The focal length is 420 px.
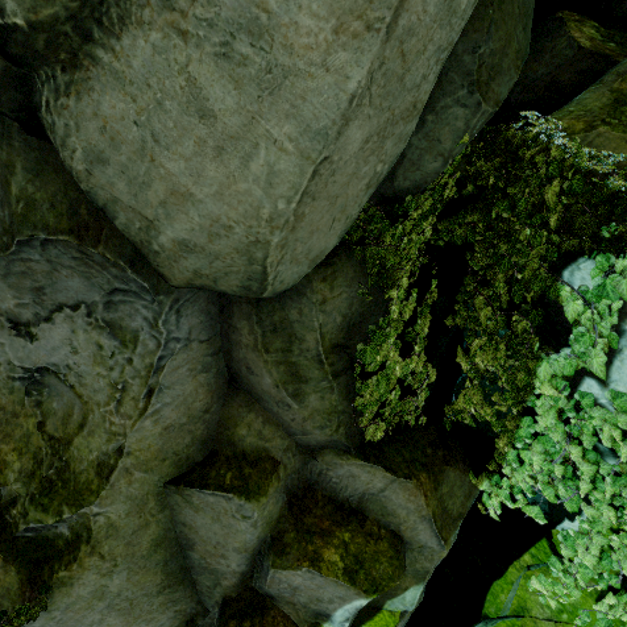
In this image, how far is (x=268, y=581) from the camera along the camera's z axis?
5.50 meters

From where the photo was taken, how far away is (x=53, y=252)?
3.59 meters

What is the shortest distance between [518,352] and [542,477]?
1.33m

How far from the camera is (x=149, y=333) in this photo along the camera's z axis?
438 centimetres

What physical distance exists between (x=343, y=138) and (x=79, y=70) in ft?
5.64

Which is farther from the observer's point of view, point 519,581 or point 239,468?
point 519,581

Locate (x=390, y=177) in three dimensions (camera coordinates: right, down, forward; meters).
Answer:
(0.80, -1.45, 4.42)

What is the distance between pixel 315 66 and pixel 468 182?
3136 mm

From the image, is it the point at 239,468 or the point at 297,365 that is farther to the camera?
the point at 239,468

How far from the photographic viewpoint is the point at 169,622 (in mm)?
5887

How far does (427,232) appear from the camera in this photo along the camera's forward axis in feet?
17.3

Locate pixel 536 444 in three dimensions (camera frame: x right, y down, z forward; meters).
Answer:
(2.48, 1.45, 4.96)

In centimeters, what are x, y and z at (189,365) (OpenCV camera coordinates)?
(-145, 59, 481)

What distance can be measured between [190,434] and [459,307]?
3789 millimetres

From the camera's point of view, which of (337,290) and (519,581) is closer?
(337,290)

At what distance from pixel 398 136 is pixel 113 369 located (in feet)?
12.1

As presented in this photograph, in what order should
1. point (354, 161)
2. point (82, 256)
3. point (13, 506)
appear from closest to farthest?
point (354, 161) → point (82, 256) → point (13, 506)

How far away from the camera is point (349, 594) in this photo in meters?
5.28

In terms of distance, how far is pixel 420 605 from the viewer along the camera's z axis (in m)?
9.44

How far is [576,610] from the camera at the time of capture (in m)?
10.00

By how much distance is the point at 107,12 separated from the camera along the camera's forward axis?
7.40 ft

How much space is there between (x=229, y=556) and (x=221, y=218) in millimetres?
4421

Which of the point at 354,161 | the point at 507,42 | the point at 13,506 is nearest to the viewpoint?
the point at 354,161
